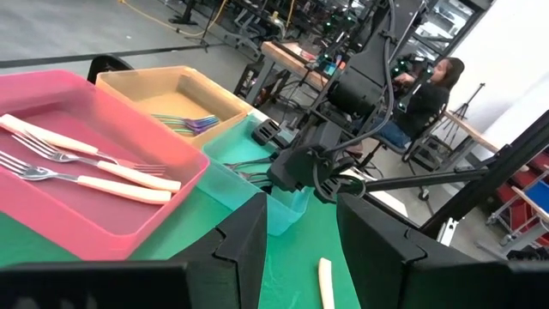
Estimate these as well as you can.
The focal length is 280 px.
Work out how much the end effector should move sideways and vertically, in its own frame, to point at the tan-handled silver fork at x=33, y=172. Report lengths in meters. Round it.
left by 0.29, then down by 0.07
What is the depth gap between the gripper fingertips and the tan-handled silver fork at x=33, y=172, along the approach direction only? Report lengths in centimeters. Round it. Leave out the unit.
19
